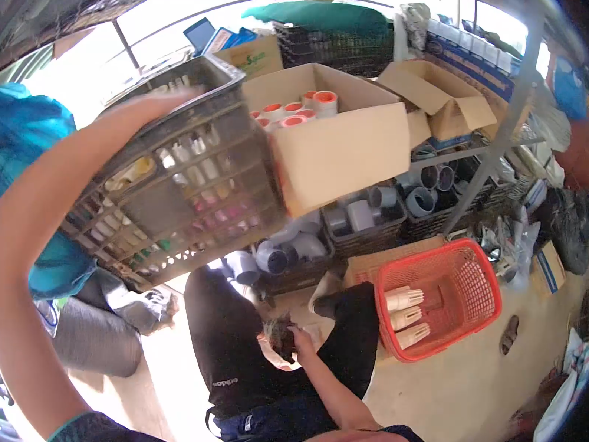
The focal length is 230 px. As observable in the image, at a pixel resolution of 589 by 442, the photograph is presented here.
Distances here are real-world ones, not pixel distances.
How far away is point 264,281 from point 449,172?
1.012 m

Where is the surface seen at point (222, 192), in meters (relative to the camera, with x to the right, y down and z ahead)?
(-0.103, -0.041, 0.318)

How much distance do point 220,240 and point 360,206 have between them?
0.686 metres

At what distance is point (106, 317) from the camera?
36.09 inches

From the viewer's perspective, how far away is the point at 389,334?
531mm

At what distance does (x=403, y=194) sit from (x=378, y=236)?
0.718 ft

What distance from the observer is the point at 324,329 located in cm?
103.8

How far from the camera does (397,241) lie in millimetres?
946

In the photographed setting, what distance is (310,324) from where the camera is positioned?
3.489ft

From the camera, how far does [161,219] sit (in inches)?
11.71

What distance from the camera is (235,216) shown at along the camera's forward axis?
0.366m

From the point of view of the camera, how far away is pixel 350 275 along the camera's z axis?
876 millimetres

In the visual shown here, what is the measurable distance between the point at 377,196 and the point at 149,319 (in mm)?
1397

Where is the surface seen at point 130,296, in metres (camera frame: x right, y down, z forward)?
(-0.968, 0.454, 1.061)

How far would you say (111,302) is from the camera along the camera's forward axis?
0.993m

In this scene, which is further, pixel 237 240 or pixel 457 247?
pixel 457 247

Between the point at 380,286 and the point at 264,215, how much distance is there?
1.398ft

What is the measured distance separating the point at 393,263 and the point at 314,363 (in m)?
0.391

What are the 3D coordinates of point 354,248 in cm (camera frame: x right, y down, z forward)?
(26.3, 11.7, 97.8)
